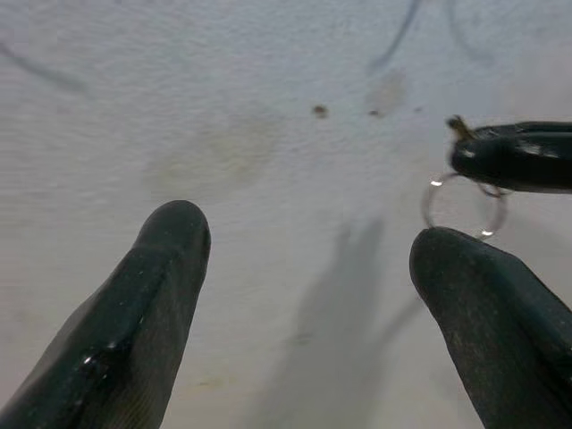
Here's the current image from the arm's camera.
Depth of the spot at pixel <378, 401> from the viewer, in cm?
I'd estimate 36.9 centimeters.
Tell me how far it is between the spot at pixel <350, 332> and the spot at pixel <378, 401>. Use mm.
Somewhere around 118 millimeters.
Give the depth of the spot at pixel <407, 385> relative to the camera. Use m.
Roughly 0.367 meters from the viewpoint.
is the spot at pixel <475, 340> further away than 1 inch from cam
Yes.
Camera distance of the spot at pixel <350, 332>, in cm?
Roughly 30.6 centimeters.
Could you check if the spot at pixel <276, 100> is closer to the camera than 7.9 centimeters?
No.
